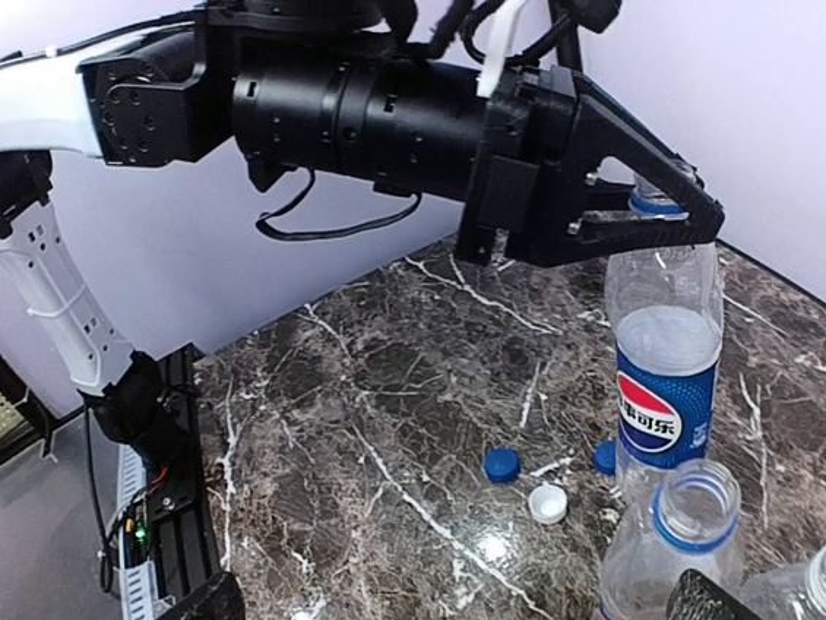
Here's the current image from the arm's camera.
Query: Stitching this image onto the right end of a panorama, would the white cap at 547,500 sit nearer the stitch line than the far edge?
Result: no
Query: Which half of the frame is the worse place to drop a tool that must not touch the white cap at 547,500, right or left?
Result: right
